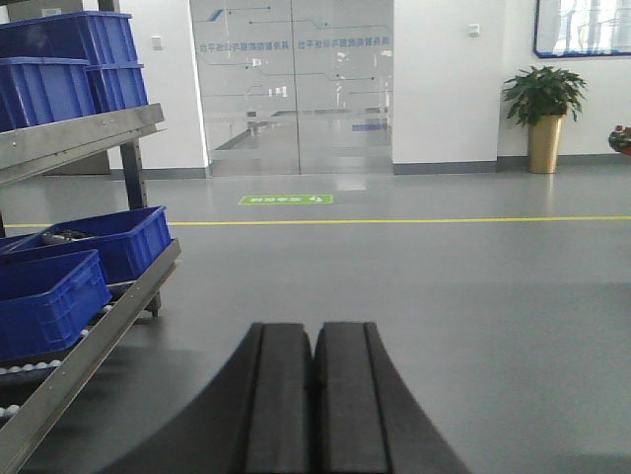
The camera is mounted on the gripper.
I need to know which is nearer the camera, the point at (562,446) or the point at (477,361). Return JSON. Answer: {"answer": "point at (562,446)"}
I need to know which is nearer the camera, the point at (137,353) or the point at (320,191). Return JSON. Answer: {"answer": "point at (137,353)"}
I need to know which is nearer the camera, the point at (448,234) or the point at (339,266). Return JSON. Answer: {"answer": "point at (339,266)"}
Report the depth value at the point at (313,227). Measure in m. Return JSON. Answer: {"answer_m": 3.30}
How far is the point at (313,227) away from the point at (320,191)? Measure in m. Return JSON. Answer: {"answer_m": 1.03}
